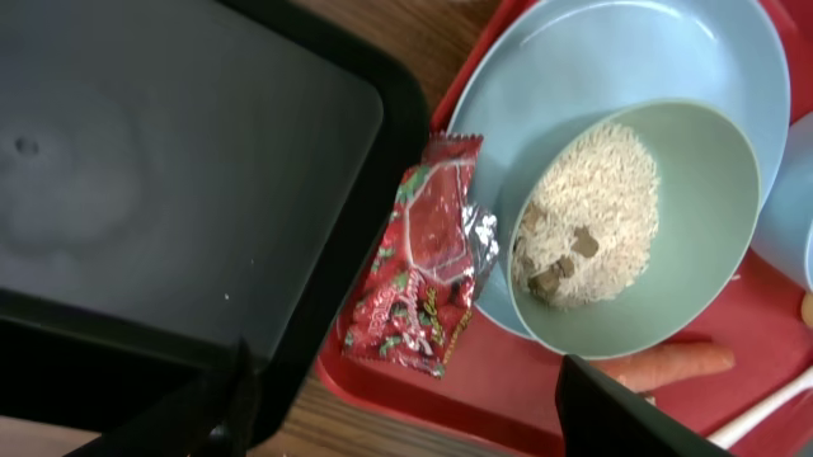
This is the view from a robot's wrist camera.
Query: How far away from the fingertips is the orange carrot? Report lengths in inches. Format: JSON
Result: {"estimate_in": 8.9}
